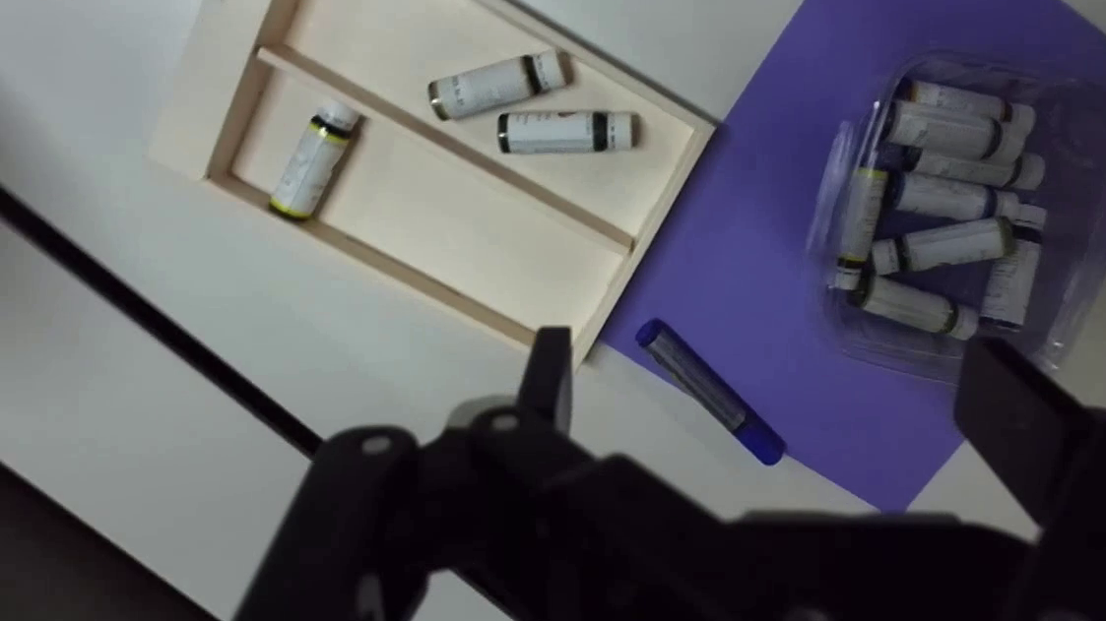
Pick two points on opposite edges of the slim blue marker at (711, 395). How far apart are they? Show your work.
True size ≈ 13.2 cm
Edge pixels: (642, 326), (777, 461)
Size in the image = √((777 − 642)² + (461 − 326)²) = 191 px
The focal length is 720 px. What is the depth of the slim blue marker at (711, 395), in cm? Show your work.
Distance from the camera = focal length × true size / size in the image = 720 × 13.2 / 191 = 49.8 cm
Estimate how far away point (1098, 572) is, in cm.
7.8
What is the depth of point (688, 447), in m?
0.498
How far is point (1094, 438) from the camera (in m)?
0.115
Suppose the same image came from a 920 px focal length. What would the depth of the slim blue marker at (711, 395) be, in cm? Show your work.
Distance from the camera = focal length × true size / size in the image = 920 × 13.2 / 191 = 63.6 cm
